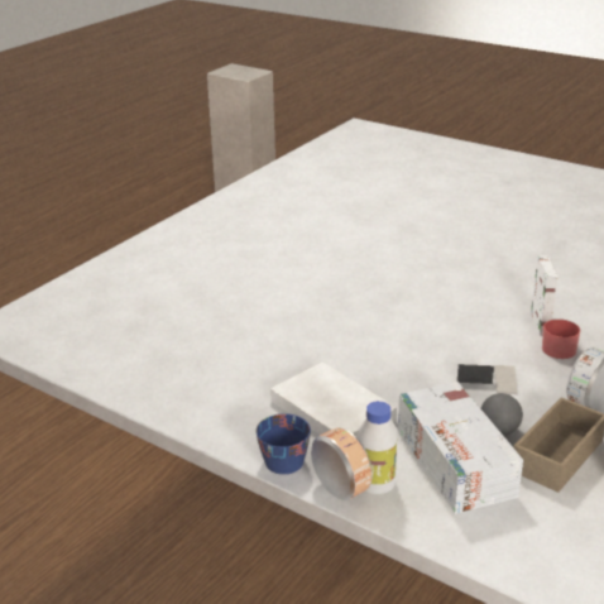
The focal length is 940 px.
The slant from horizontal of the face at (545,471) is 90 degrees.
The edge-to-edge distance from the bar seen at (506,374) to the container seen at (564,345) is 2.6 inches.
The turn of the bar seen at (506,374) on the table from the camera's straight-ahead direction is 8 degrees.
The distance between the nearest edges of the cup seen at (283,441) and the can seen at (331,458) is 0.5 inches.
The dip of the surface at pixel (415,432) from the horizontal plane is 90 degrees.
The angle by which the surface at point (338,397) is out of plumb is 90 degrees.
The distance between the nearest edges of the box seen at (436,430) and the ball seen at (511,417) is 0.6 inches.
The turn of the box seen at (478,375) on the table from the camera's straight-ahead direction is 83 degrees.
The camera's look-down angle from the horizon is 30 degrees.
